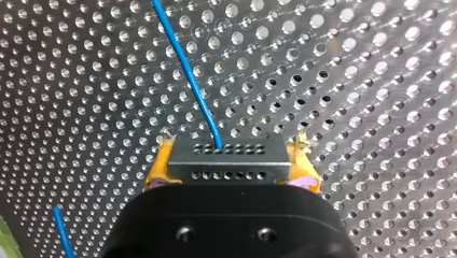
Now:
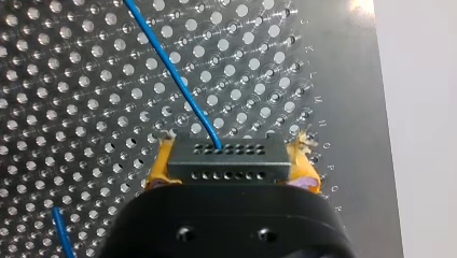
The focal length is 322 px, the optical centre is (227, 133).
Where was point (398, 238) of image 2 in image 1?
out of view
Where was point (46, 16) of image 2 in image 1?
out of view
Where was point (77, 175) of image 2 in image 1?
[411, 116]
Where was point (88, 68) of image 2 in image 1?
out of view
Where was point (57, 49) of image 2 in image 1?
out of view
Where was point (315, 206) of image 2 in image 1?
on the gripper
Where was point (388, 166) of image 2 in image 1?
out of view
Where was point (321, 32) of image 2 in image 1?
out of view
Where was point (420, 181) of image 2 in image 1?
out of view
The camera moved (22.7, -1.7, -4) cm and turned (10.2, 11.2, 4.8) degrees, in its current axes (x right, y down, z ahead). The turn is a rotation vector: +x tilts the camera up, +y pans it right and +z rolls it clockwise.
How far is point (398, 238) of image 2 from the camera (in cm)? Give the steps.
Same point in image 1: out of view, so can't triangulate
Depth by eye ≈ 28.7 cm
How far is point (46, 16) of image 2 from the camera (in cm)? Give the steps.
Same point in image 1: out of view, so can't triangulate
Depth by eye ≈ 25.8 cm
